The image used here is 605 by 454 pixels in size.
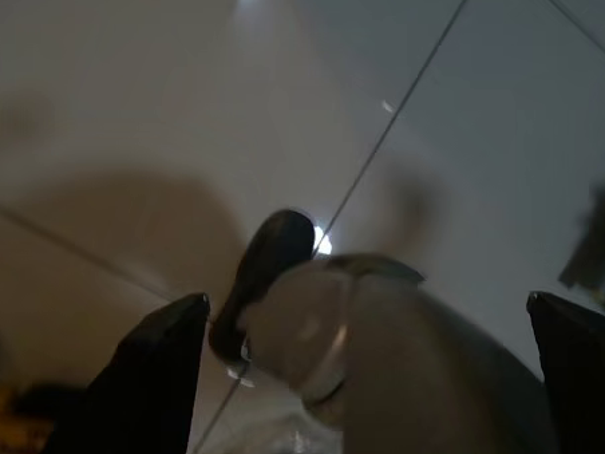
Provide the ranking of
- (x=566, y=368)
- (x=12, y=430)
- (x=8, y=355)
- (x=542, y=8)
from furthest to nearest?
(x=542, y=8)
(x=8, y=355)
(x=12, y=430)
(x=566, y=368)

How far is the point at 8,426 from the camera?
0.488 meters

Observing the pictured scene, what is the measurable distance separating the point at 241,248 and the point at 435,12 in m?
0.353

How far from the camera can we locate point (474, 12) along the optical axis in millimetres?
650

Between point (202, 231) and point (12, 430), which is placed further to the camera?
point (202, 231)

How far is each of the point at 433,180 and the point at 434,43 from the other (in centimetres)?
15.9

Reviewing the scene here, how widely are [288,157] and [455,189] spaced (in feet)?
0.706

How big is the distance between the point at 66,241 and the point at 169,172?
0.127 m

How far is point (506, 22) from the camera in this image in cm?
66.1

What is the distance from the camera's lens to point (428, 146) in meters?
0.658

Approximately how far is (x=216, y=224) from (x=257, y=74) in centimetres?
16.8

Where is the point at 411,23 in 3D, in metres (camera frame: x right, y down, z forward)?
(0.126, -0.234, 0.634)

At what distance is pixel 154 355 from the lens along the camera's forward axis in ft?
0.283

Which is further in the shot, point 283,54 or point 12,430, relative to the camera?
point 283,54

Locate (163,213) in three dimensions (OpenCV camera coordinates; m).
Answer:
(-0.147, -0.014, 0.594)

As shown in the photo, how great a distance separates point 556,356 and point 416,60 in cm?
59.1

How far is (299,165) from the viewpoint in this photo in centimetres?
62.3

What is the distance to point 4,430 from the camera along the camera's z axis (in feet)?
1.567

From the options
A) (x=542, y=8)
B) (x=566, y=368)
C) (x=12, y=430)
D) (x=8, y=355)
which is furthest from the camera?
(x=542, y=8)

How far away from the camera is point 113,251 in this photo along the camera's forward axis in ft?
1.925

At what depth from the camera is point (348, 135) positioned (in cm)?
63.3

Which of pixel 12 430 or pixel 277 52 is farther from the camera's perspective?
pixel 277 52

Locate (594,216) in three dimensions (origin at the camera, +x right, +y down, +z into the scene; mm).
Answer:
(410, -16, 742)
